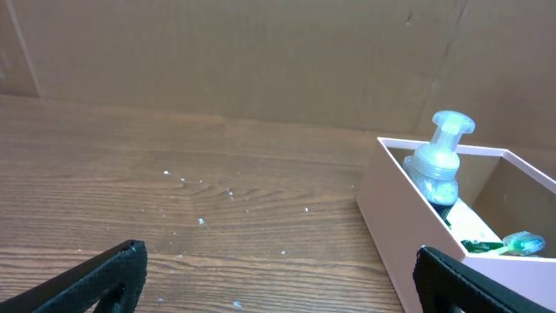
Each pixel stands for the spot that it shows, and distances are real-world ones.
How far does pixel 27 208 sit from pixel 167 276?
0.195m

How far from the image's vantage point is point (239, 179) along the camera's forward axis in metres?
0.418

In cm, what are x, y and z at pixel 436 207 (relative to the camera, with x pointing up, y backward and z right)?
(-4.9, -27.6, 15.5)

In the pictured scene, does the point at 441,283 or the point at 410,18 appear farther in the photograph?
the point at 410,18

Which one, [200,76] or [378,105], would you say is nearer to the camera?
[200,76]

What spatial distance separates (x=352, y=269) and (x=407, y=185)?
0.349 ft

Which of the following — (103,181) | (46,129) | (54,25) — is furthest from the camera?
(54,25)

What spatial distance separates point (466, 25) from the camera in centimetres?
53.4

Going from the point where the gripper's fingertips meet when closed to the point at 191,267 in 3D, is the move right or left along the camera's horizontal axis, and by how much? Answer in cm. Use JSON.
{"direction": "left", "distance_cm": 8.7}

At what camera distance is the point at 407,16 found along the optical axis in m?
0.520

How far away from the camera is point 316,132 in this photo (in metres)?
0.593

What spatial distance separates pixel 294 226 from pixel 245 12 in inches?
15.29

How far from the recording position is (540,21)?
1.757 ft

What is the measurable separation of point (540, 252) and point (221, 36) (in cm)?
56.6

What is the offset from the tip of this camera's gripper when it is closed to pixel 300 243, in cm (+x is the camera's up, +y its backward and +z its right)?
(-6.5, -22.9, 2.5)

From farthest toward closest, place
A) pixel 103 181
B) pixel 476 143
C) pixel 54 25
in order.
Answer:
pixel 476 143 → pixel 54 25 → pixel 103 181

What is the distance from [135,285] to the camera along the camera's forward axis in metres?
0.089

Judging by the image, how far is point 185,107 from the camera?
1.965ft

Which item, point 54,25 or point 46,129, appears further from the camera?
point 54,25

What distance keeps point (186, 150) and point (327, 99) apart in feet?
1.016

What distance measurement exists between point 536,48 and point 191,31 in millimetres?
681

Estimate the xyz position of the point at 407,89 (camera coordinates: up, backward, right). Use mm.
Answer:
(144, -597, 271)

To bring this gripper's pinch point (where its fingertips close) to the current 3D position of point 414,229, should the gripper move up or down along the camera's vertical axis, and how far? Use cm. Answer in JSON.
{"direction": "down", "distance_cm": 3.3}

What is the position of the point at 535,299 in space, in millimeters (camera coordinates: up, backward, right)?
(-116, -230, 210)

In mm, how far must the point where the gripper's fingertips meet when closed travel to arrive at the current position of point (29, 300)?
63

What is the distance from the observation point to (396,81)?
1.922ft

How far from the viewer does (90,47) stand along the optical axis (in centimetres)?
52.7
